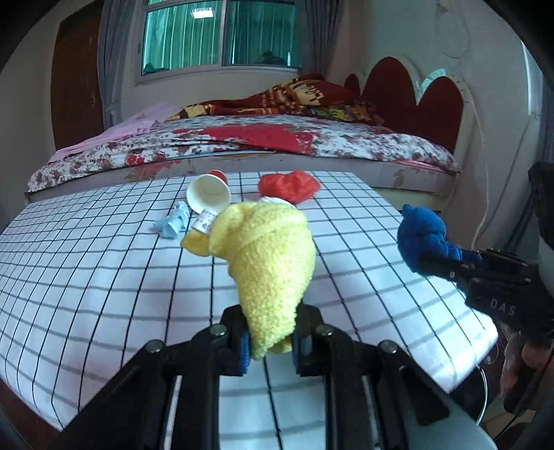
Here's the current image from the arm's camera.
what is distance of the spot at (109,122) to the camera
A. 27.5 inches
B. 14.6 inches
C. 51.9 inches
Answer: C. 51.9 inches
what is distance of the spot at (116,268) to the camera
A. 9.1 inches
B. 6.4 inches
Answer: A. 9.1 inches
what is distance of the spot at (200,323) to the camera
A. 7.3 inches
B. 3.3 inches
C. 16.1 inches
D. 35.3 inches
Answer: A. 7.3 inches
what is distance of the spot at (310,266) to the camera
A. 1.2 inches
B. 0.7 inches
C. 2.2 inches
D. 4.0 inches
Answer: D. 4.0 inches
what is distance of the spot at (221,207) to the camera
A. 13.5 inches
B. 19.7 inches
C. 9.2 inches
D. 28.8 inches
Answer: A. 13.5 inches
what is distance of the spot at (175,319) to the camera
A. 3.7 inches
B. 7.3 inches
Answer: B. 7.3 inches
